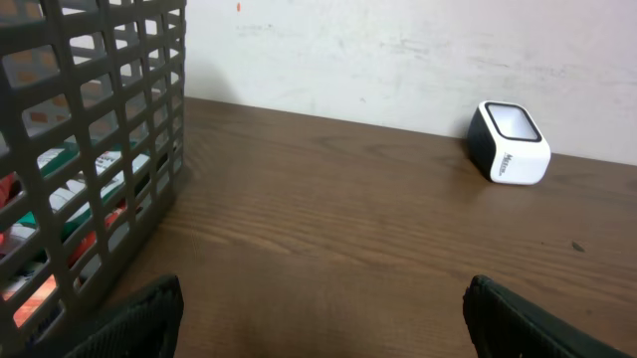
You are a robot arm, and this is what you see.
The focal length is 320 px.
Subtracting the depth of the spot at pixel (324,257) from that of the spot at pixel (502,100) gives 24 cm.
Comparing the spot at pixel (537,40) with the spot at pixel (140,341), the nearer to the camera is the spot at pixel (140,341).
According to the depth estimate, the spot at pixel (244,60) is 56 cm from the camera.
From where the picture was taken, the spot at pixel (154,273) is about 28 cm away.
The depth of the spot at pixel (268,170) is 44 cm.
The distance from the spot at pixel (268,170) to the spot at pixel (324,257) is 17 cm.
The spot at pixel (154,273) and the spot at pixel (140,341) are 23 cm apart.
